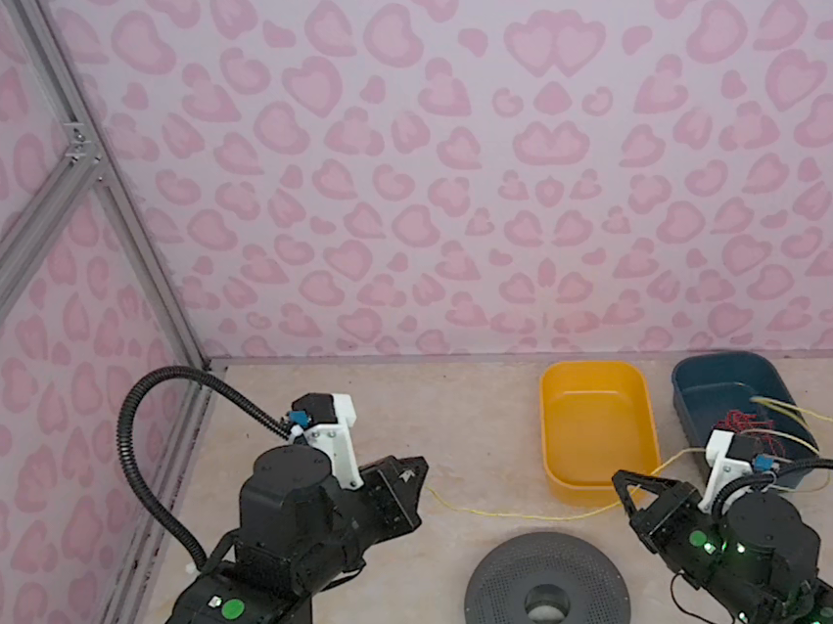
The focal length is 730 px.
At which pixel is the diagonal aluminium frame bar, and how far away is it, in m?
(77, 163), 0.914 m
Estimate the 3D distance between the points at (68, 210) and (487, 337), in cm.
61.7
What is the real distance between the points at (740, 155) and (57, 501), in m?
0.999
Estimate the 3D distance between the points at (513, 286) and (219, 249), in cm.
44.6
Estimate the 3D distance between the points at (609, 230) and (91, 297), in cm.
72.6
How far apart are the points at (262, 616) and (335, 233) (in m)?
0.712
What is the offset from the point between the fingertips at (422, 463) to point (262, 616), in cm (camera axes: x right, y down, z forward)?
-8.4, 9.4, -22.5
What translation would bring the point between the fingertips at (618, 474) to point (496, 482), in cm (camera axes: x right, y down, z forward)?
-13.3, 3.4, 30.8
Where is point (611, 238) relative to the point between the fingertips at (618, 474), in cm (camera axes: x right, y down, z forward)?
3.8, -32.9, 32.1
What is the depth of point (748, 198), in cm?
104.1
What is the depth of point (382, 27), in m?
0.872
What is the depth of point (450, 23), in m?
0.870
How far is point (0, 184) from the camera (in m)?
0.811
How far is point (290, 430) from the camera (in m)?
0.613
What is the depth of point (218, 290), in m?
1.159
